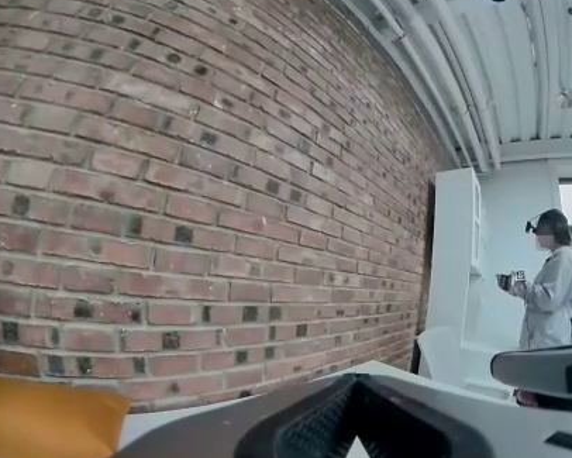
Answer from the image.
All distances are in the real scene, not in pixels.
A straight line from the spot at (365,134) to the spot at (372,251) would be 0.534m long.
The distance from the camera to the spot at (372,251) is 0.866m.
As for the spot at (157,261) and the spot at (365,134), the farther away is the spot at (365,134).
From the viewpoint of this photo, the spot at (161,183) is 0.472m away.
